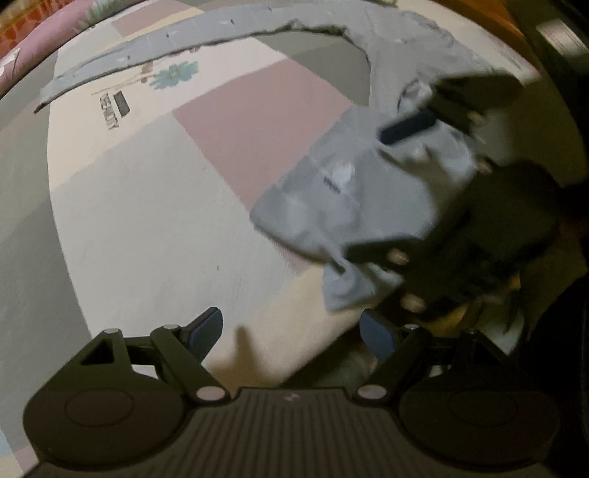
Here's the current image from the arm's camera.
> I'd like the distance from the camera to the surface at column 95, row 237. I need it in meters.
0.207
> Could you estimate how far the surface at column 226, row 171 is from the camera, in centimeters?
23.4
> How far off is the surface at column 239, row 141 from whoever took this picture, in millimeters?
248
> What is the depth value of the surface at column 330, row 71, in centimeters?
29.5
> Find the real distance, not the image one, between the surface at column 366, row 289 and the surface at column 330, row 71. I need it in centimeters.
27.4
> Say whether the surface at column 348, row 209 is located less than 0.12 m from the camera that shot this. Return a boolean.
False
